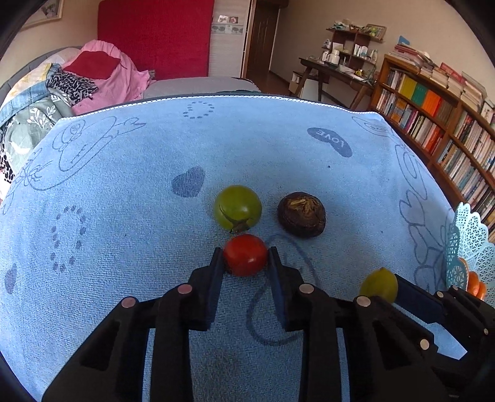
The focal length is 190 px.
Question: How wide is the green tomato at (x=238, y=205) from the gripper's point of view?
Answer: 1.3 in

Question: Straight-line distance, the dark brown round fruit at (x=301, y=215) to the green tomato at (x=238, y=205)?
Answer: 1.9 in

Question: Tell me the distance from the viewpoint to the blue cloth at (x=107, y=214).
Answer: 5.2 in

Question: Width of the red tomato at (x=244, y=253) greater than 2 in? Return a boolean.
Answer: False

